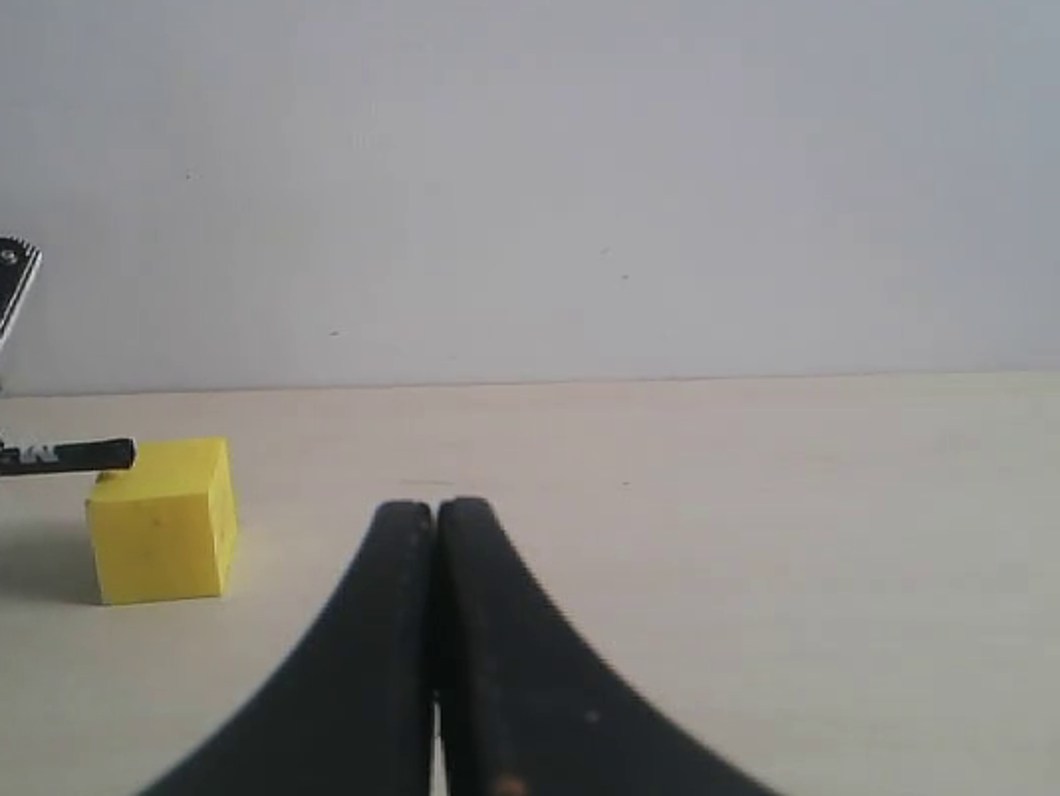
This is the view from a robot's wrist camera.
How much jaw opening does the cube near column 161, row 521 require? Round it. It measures about 3 in.
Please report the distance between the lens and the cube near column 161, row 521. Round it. It's 18 in away.
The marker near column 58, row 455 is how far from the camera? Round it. It's about 18 in away.
